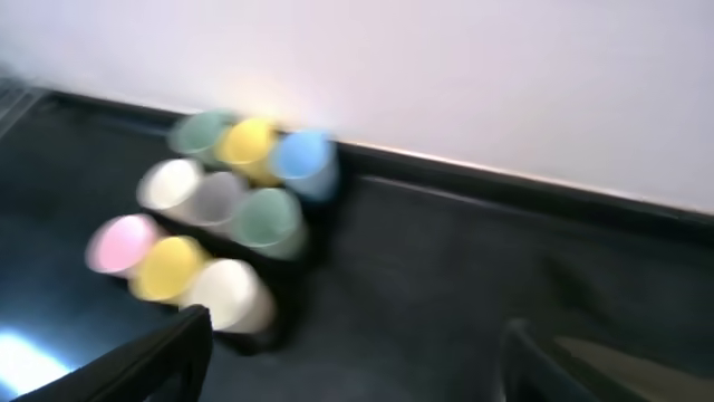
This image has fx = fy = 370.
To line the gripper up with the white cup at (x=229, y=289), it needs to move 14.0 cm to the left.
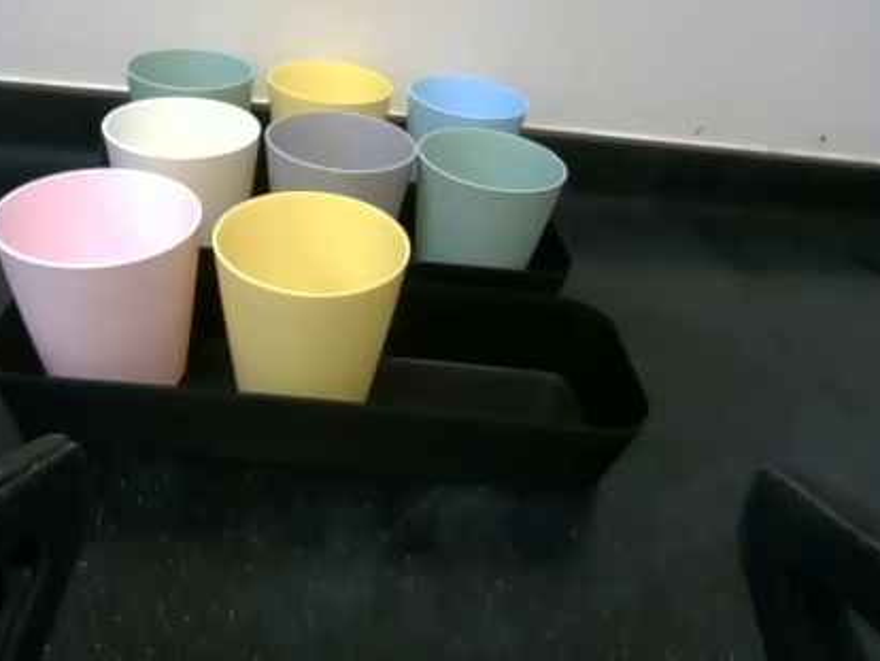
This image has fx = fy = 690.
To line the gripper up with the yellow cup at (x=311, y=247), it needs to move 4.2 cm to the left.
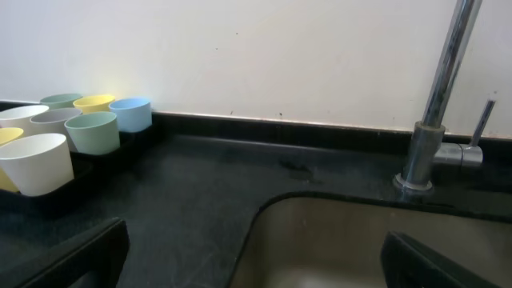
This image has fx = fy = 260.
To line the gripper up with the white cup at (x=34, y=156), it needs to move 27.4 cm to the left.
